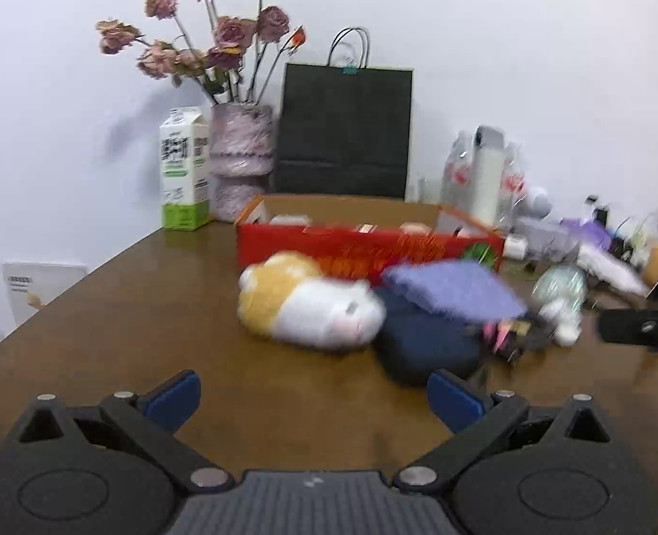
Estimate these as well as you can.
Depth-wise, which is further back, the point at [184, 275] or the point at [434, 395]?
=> My answer is the point at [184, 275].
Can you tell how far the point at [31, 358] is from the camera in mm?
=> Roughly 225 mm.
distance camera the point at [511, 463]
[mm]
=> Around 57 mm.
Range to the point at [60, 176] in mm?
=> Approximately 756 mm.
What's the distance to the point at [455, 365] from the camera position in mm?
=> That's 236 mm.
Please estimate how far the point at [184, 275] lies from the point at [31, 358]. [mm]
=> Around 222 mm, point to point.
